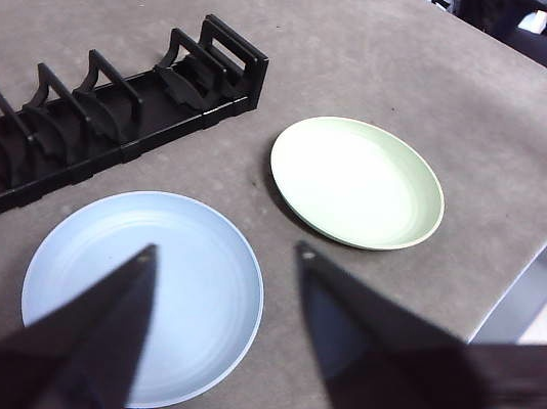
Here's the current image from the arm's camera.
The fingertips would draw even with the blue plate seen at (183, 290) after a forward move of 24 cm.
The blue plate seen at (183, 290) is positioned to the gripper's left.
